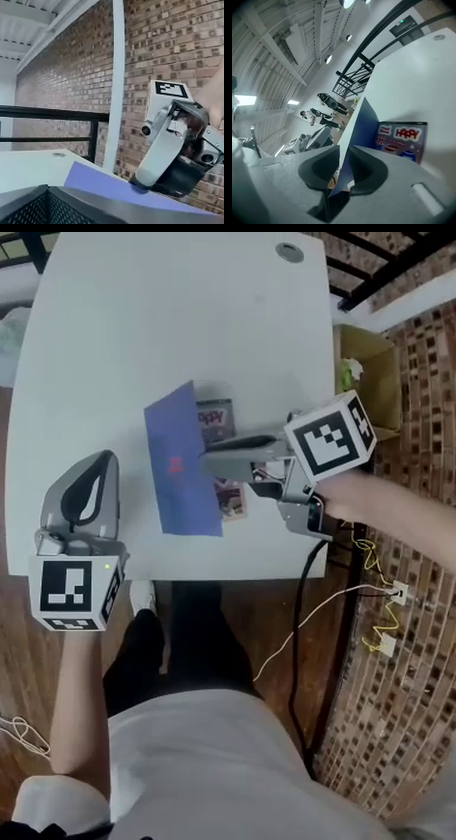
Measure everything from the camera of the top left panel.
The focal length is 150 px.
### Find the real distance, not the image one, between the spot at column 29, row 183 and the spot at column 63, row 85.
1.96 m

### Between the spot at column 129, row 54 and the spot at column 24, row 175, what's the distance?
1.25 m

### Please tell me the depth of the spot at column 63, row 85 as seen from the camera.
2.12 m

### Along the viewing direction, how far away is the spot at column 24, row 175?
0.37 m

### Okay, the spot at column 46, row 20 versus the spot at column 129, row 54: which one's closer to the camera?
the spot at column 129, row 54

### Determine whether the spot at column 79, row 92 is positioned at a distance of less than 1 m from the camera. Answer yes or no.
no

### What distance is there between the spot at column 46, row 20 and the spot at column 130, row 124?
2.57 m

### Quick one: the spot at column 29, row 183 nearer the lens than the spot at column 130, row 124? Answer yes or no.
yes

